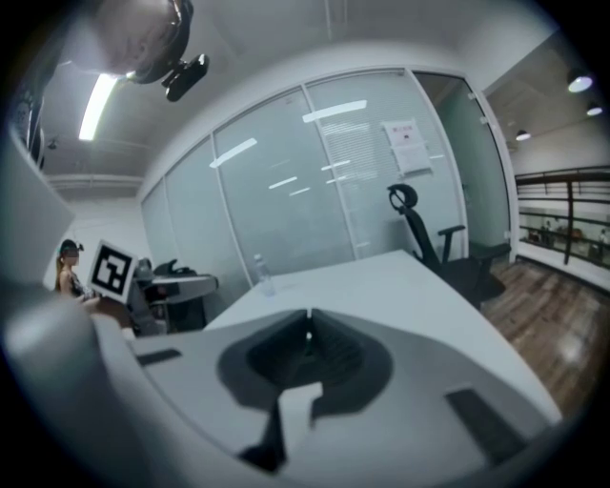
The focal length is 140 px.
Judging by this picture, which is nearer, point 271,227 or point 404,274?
point 404,274

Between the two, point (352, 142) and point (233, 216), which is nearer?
point (352, 142)

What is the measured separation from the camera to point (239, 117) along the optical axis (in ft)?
3.72

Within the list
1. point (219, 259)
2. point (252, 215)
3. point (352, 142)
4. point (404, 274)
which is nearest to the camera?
point (404, 274)

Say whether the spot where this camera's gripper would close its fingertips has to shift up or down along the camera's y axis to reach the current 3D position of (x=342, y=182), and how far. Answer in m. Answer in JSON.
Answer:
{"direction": "up", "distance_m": 0.529}

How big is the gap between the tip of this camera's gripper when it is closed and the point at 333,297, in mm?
505

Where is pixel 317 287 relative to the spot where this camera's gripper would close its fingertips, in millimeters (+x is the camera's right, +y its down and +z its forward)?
(50, 175, 586)

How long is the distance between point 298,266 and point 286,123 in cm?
131.7

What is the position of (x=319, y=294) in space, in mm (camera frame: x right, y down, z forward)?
(47, 240, 621)

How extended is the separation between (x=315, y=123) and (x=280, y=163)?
0.47 m

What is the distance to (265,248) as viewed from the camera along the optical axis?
1323 mm

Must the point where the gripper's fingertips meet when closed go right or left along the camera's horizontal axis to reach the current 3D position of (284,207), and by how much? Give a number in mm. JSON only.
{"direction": "left", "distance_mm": 209}

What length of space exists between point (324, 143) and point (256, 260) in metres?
1.05

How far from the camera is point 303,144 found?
1.08 m

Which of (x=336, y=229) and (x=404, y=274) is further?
(x=336, y=229)

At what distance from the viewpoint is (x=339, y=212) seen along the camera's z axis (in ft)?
3.72

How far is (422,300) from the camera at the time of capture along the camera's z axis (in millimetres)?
364

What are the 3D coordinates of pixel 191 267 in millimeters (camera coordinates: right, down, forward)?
(-1613, 351, 1614)

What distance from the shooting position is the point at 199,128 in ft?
4.08

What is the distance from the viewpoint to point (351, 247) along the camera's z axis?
116.7 cm

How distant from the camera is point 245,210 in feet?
4.24

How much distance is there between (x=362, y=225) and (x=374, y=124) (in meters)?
0.87

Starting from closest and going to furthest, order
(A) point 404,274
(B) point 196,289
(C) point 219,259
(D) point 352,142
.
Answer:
(B) point 196,289 → (A) point 404,274 → (D) point 352,142 → (C) point 219,259

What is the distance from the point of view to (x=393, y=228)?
42.20 inches

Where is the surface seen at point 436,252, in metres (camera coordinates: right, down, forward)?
(1.124, 0.092, 1.025)

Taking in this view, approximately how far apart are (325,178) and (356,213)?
0.38 meters

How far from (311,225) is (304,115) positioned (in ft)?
3.26
